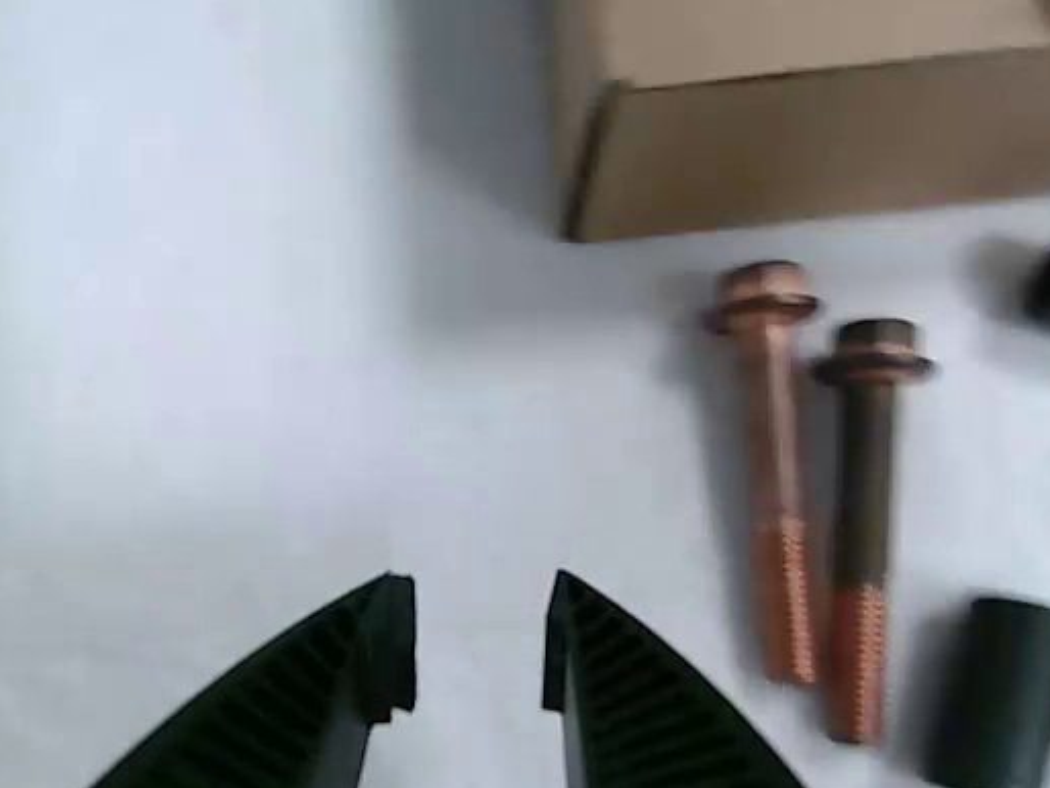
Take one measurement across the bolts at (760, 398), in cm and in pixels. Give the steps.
Real size ≈ 6.9 cm
Edges: (760, 262), (760, 644)
Size in pixels = 644 − 262 = 382 px
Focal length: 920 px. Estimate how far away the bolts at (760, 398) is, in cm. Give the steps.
Depth = focal length × real size / size in pixels = 920 × 6.9 / 382 = 16.6 cm
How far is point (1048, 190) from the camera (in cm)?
17.9
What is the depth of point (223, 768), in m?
0.095
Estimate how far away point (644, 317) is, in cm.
18.2
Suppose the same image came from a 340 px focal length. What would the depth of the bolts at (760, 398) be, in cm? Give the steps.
Depth = focal length × real size / size in pixels = 340 × 6.9 / 382 = 6.1 cm
